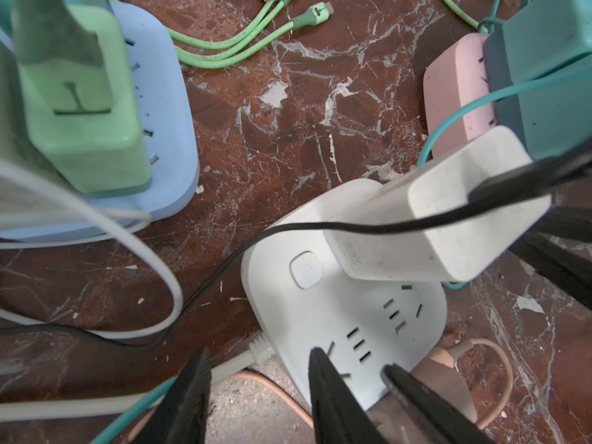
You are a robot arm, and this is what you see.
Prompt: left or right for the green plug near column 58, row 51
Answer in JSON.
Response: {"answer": "left"}

